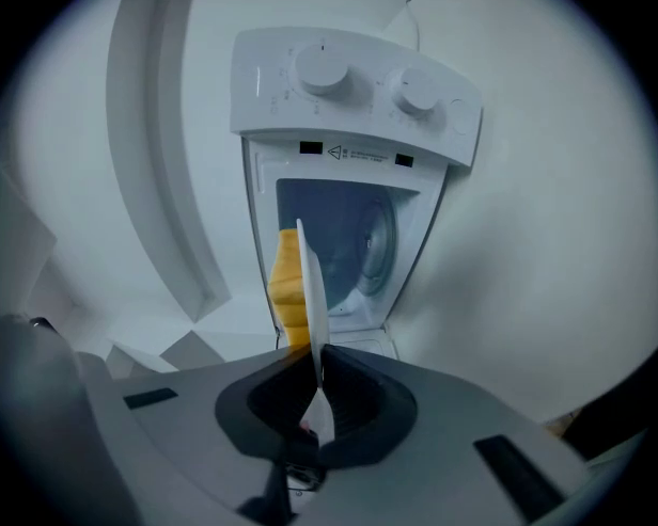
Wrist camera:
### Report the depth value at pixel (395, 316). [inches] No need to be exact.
Approximately 13 inches.

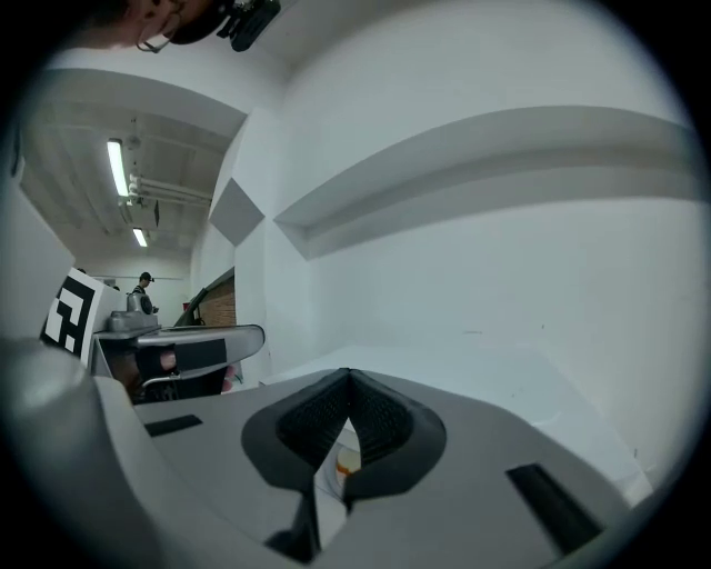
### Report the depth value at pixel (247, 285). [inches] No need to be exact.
Approximately 25 inches.

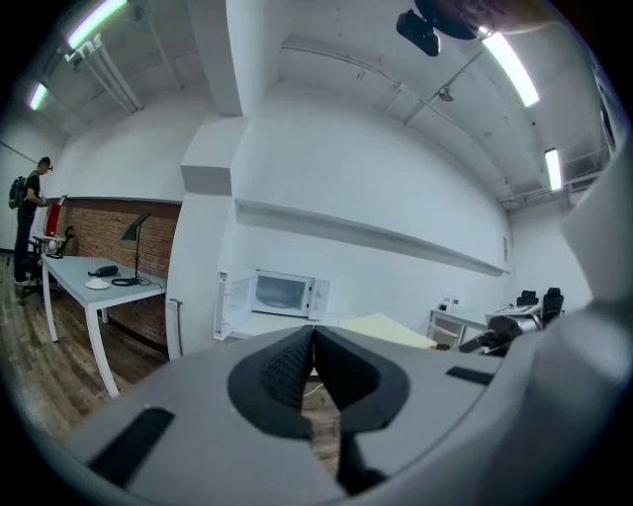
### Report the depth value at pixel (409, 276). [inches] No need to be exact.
Approximately 55 inches.

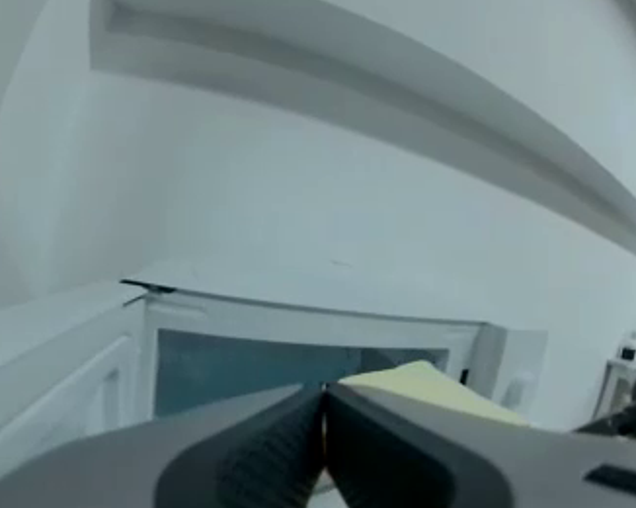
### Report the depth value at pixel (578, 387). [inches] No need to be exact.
Approximately 39 inches.

